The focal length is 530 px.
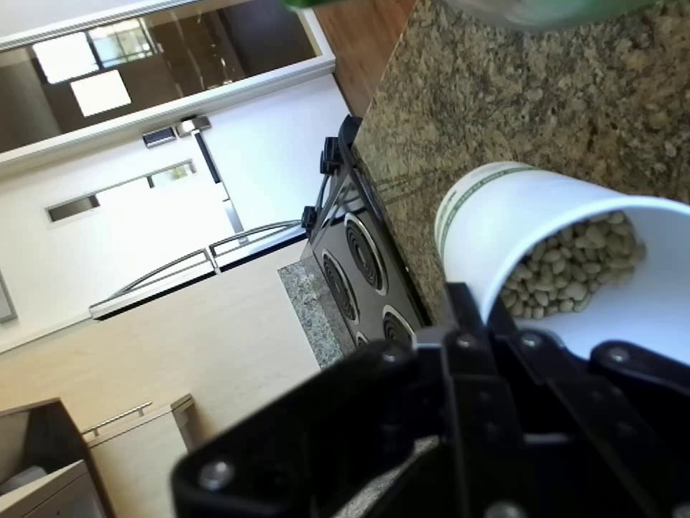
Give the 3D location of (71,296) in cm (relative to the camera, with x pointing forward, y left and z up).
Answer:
(253.5, 127.4, -17.7)

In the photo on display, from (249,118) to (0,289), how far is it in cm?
140.9

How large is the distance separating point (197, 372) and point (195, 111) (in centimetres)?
153.1

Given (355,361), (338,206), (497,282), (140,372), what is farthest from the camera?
(140,372)

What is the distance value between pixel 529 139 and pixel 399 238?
430mm

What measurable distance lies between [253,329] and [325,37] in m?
1.762

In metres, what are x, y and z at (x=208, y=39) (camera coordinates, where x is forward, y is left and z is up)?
(2.839, 0.718, 1.164)

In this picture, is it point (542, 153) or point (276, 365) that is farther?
point (276, 365)

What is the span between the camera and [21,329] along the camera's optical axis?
2487 mm

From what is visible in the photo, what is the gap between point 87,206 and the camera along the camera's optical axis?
2.628 meters

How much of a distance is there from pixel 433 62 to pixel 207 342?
4.447 feet

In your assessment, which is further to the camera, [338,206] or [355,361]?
[338,206]

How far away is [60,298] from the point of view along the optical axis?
2530 mm

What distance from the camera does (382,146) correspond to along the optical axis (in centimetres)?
78.7

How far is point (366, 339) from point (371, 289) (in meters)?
0.276

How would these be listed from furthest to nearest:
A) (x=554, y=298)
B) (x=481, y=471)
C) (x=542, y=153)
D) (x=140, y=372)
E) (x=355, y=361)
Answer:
1. (x=140, y=372)
2. (x=542, y=153)
3. (x=554, y=298)
4. (x=355, y=361)
5. (x=481, y=471)

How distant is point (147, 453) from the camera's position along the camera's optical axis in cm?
134.5

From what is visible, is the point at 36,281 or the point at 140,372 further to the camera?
the point at 36,281

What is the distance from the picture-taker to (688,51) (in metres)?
0.295

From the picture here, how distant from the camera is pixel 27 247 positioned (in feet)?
8.423

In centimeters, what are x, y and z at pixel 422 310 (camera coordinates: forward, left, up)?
(89.6, -13.4, -8.8)

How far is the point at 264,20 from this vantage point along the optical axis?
2.900m

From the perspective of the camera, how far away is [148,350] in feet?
5.543
